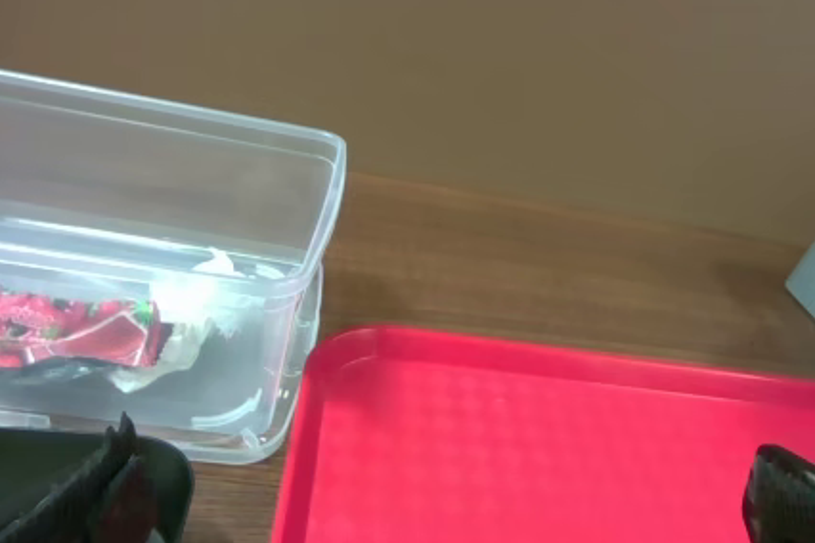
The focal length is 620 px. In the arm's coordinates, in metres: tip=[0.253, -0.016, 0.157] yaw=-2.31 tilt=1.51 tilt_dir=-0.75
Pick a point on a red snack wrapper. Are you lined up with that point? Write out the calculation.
Red snack wrapper: pixel (20, 329)
Going straight down, the gripper lands: below the picture
Error right in the picture ≈ -0.167 m
Error up in the picture ≈ 0.156 m
Picture right, in the arm's axes = (cos(yaw), sin(yaw)) = (cos(-2.31), sin(-2.31)) = (-0.674, -0.739)
Picture up, in the arm's axes = (-sin(yaw), cos(yaw)) = (0.739, -0.674)
Move = error right × picture right + error up × picture up = -0.167 × (-0.674, -0.739) + 0.156 × (0.739, -0.674) = (0.228, 0.018) m
Goal = tip + move = (0.253, -0.016) + (0.228, 0.018) = (0.481, 0.002) m
Length of the move = √(0.228² + 0.018²) = 0.229 m
Lined up (within 0.02 m)? 0.229 ≥ 0.02, so no
